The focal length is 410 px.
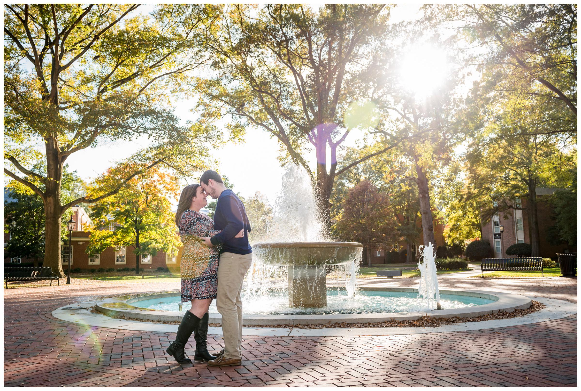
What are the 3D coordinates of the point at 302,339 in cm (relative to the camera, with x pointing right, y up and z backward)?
(14, -177, -511)

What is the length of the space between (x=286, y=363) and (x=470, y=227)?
43.9 m

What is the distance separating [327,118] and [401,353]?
51.2ft

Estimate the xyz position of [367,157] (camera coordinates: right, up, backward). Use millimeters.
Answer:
(3955, 1956, -21375)

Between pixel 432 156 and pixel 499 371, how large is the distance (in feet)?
62.3

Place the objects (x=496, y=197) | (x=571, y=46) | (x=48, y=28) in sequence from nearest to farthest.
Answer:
(x=571, y=46) → (x=48, y=28) → (x=496, y=197)

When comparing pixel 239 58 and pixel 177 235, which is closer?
pixel 239 58

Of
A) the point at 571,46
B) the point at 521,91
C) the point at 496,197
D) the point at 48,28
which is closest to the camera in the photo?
the point at 571,46

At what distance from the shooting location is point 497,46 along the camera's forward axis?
16.3 meters

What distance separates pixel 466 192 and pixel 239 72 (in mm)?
22097

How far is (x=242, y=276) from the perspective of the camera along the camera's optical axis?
4059 mm

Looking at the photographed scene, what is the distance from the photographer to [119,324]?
625 cm

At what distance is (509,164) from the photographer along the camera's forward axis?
2825 cm

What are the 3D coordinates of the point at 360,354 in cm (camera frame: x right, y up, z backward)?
(73, -165, -431)

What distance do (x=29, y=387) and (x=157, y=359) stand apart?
1176 millimetres

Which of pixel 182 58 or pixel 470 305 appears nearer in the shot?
pixel 470 305

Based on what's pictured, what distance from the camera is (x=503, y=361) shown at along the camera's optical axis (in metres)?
3.92

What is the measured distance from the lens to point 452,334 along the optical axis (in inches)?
209

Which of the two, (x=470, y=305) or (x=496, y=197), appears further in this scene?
(x=496, y=197)

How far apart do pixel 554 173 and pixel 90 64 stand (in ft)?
84.5

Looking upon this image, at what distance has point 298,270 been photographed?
27.2 ft

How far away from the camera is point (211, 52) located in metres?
20.2

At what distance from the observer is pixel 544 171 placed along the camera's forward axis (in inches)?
824
